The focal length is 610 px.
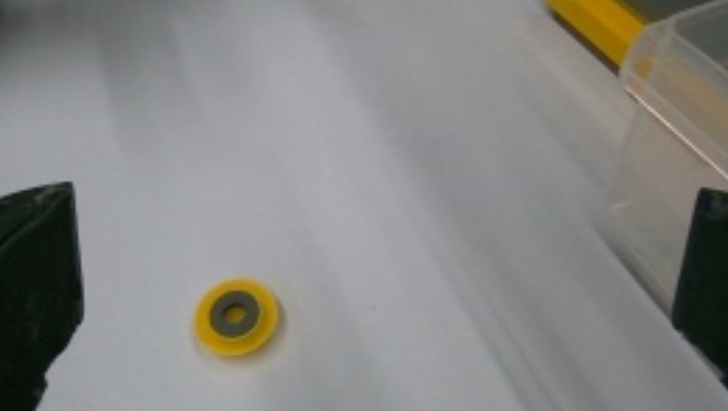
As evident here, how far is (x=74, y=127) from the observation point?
0.934ft

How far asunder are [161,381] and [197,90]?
0.491 feet

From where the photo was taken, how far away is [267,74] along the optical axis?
1.007 feet

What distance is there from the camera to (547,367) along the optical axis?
0.702 ft

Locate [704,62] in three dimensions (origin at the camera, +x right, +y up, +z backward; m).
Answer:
(0.082, 0.035, -0.151)

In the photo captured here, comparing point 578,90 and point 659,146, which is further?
point 578,90

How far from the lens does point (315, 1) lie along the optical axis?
0.345m

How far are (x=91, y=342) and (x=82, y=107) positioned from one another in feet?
0.430

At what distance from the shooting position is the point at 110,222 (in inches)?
9.85

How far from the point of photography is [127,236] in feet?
0.808

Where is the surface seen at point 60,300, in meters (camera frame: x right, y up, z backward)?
(-0.042, -0.013, -0.081)

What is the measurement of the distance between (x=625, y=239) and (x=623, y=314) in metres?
0.027

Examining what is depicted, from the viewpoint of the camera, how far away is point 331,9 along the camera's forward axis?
340 mm

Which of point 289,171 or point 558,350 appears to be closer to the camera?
point 558,350

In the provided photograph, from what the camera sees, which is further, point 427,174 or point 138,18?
point 138,18

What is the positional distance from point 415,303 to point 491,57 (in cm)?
14.8

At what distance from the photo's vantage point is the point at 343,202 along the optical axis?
257mm
